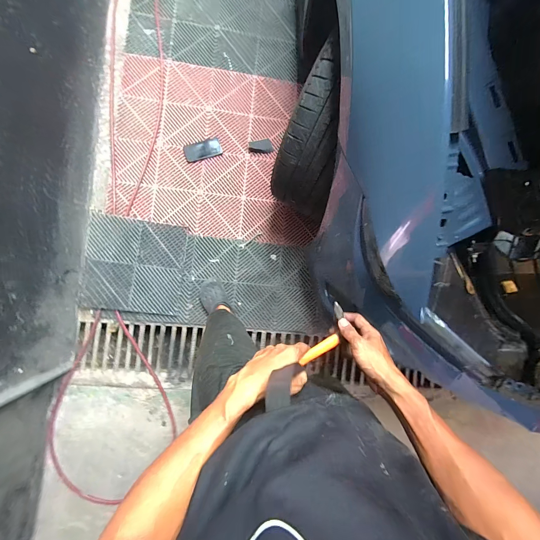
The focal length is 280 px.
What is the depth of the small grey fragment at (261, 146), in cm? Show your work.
Edges: (248, 148), (273, 148)
Physical span parallel to the image plane ≈ 12.4 cm
Apparent span = 273 - 248 = 25 px
Depth = focal length * physical span / apparent span = 280 * 12.4 / 25 = 138.9 cm
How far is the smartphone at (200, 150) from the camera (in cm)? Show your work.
Edges: (184, 155), (220, 145)
Physical span parallel to the image plane ≈ 17.7 cm
Apparent span = sqrt((220 - 184)^2 + (155 - 145)^2) = 37 px
Depth = focal length * physical span / apparent span = 280 * 17.7 / 37 = 133.9 cm
